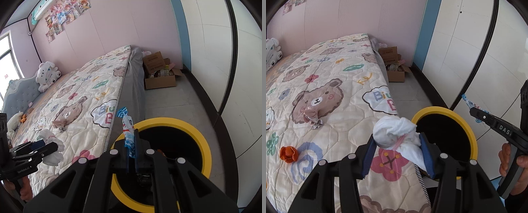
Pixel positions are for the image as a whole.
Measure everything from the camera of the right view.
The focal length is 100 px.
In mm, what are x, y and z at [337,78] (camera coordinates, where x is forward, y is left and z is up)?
(377, 252, 119)

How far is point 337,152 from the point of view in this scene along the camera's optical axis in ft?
0.591

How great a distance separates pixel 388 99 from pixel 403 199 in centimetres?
27.7

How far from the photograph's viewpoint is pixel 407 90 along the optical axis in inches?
53.62

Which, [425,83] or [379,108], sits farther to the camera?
[425,83]

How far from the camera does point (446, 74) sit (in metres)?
0.921

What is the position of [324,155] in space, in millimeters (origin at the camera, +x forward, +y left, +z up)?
(167, 160, -105)

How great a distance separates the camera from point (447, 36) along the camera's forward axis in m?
0.780

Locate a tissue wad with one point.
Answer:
(396, 135)

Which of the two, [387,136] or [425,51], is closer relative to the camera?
[387,136]

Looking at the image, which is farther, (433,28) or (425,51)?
(425,51)

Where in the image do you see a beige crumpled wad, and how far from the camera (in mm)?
(311,116), 204 mm

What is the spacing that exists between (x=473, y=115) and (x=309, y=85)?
57.6 centimetres

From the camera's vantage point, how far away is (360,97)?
0.320 m

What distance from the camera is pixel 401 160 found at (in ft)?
0.669

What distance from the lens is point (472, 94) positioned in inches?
25.51

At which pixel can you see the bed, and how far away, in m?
(333, 99), 0.289 m

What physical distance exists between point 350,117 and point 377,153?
12.1 centimetres

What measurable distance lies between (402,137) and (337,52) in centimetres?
87.0

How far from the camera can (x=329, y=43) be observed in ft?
3.024
